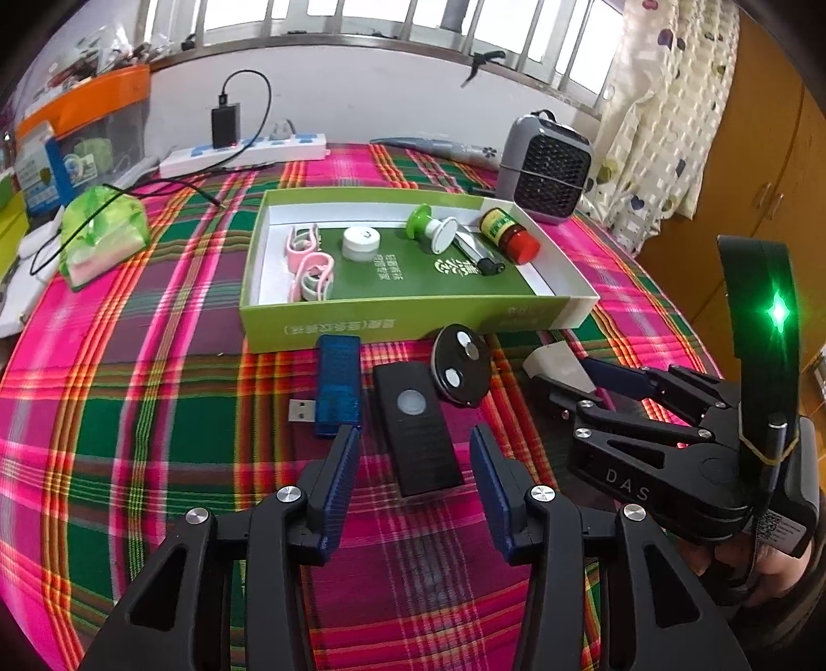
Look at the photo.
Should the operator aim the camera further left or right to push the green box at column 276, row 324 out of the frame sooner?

right

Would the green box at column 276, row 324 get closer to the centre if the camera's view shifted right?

no

